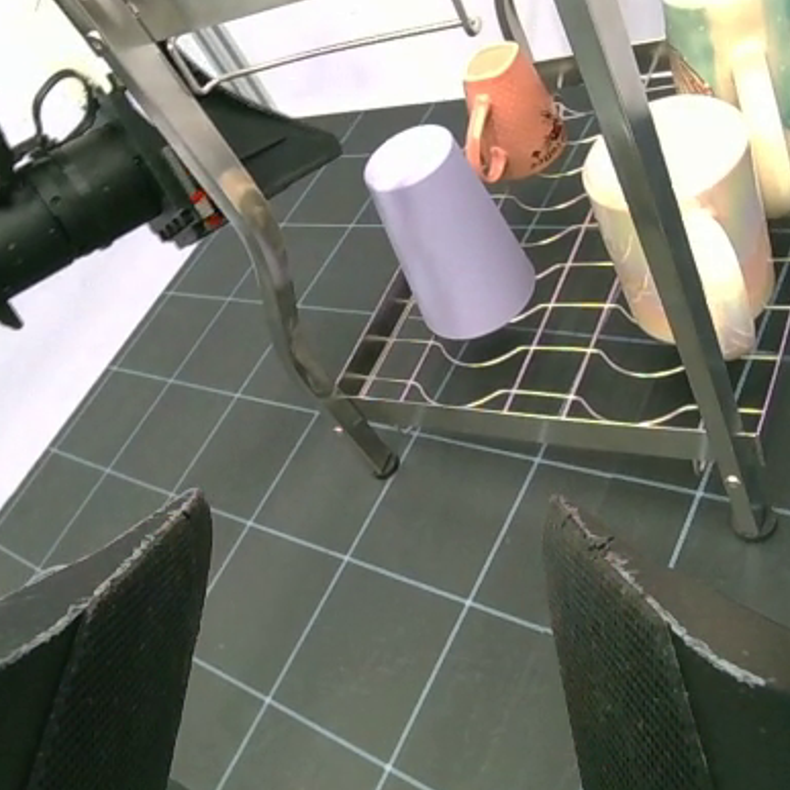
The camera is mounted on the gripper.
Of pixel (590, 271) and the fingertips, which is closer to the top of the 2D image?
pixel (590, 271)

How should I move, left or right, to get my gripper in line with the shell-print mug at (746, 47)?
right

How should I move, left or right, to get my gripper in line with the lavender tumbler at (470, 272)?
right

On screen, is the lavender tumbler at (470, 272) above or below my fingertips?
above

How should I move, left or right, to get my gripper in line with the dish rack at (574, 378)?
right

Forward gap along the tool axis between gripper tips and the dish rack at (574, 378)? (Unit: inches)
11.8

